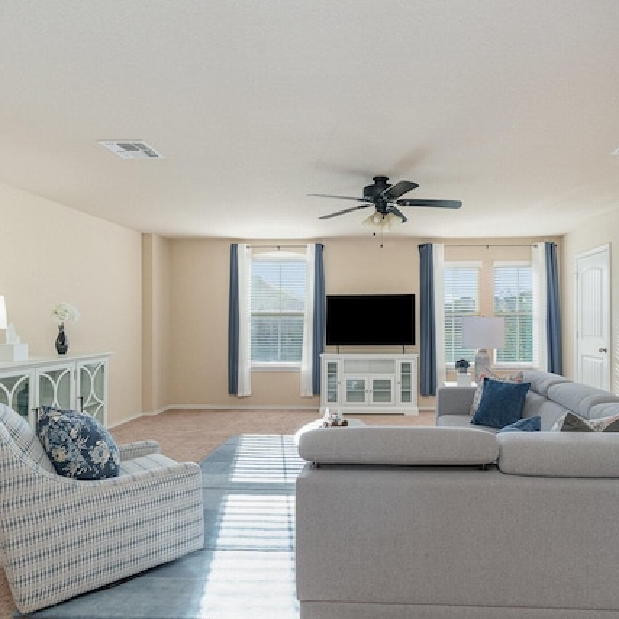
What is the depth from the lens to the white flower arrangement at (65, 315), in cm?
472.3
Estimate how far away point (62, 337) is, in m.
4.580
